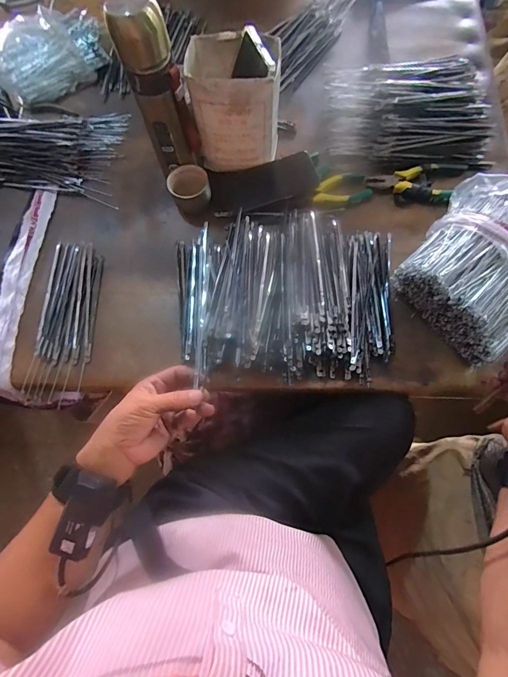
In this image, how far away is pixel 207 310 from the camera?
49.1 cm

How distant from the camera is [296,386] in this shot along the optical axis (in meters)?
0.476

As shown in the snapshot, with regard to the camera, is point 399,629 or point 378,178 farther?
point 399,629

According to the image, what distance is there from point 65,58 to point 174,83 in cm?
39.2

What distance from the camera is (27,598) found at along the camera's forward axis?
0.998ft

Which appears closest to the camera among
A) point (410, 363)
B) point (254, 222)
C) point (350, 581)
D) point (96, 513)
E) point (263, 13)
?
point (96, 513)

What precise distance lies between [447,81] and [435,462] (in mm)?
652

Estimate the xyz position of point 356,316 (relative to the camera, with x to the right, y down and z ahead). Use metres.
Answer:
(0.140, -0.030, 0.468)

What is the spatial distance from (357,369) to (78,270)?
1.468 feet

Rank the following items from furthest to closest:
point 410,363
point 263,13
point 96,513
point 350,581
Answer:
point 263,13 → point 410,363 → point 350,581 → point 96,513

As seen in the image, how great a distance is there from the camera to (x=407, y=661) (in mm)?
719

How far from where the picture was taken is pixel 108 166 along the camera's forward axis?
60.5 cm

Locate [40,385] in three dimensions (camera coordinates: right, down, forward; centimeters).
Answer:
(-30.6, 6.8, 49.1)

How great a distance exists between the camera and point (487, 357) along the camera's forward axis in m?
0.428

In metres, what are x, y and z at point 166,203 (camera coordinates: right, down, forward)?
(-0.149, -0.229, 0.583)

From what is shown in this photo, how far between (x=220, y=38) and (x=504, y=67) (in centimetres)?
86.0

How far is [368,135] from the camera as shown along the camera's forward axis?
0.563m

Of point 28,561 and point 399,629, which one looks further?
point 399,629

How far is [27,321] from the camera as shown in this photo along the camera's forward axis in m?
0.521

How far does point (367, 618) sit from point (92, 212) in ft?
2.271

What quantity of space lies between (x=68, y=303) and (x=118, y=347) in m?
0.110

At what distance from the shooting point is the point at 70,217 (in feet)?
1.902

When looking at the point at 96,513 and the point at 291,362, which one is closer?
the point at 96,513
